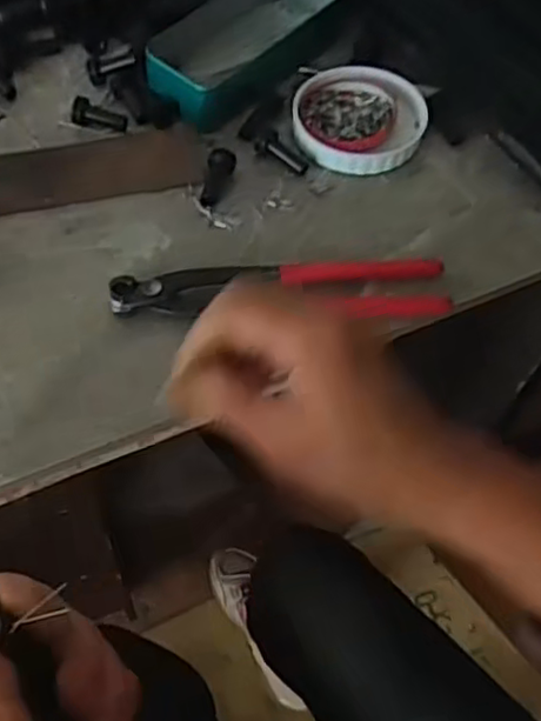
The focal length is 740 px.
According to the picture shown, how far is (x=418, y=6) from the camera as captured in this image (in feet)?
1.871

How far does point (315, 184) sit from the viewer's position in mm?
516

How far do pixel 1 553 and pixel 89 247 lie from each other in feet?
1.046

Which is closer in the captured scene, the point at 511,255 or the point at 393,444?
the point at 393,444

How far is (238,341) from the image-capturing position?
294mm

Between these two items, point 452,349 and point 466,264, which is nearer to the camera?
point 466,264

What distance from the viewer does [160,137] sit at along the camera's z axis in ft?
1.667

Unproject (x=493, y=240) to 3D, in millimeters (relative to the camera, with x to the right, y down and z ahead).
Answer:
(141, -75, 501)

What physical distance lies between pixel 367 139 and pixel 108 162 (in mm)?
177

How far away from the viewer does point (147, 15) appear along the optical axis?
1.943ft

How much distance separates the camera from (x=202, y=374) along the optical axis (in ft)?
0.984

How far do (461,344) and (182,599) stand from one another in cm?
55.5

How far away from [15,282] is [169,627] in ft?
2.580

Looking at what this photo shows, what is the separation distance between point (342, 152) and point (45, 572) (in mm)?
448

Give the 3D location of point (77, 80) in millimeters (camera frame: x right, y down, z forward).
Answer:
(-145, -207, 563)

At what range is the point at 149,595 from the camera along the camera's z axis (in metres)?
1.082

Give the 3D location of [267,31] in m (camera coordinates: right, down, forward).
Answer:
(-0.005, -0.258, 0.618)

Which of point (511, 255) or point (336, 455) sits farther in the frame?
point (511, 255)

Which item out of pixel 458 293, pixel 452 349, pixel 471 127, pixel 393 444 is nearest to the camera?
pixel 393 444

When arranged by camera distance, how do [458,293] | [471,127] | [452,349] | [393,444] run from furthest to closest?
[452,349], [471,127], [458,293], [393,444]

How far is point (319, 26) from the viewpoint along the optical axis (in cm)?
58.1

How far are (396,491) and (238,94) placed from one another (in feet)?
1.232

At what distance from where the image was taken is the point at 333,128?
540 millimetres
